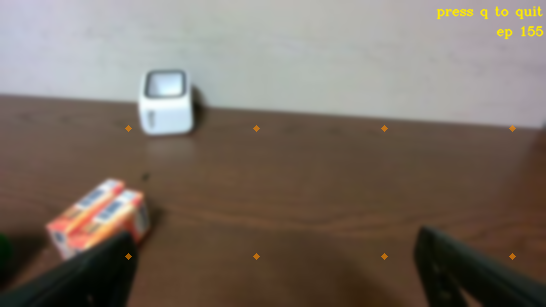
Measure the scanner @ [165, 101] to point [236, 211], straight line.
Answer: The distance of the scanner @ [165, 101] from point [236, 211] is about 25.2 centimeters.
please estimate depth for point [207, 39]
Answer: From the viewpoint of this photo, point [207, 39] is 54.7 centimeters away.
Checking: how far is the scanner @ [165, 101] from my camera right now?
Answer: The camera sees the scanner @ [165, 101] at a depth of 47.6 centimeters.
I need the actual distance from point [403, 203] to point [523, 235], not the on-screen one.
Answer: The direct distance between point [403, 203] and point [523, 235] works out to 13.4 centimeters.
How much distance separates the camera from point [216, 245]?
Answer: The scene depth at point [216, 245] is 29.6 centimeters.
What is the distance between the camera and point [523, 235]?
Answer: Along the camera's viewing axis, point [523, 235] is 32.6 centimeters out.
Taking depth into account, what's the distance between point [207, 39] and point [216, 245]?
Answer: The Euclidean distance from point [207, 39] to point [216, 245] measures 41.5 centimeters.
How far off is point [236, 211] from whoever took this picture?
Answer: The camera is separated from point [236, 211] by 34.1 centimeters.
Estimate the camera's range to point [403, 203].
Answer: Seen from the camera, point [403, 203] lies at a depth of 36.8 centimeters.
